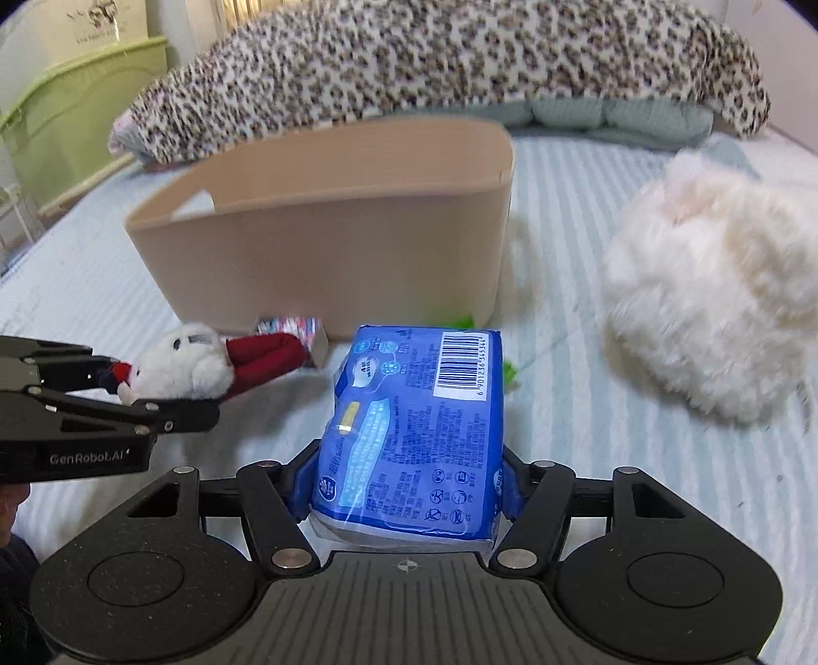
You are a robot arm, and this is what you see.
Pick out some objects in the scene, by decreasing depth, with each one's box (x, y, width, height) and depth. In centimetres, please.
grey-green cushion: [389, 97, 325, 53]; 47.9 cm
small colorful box: [256, 317, 73, 51]; 24.6 cm
beige storage box: [126, 117, 388, 222]; 18.7 cm

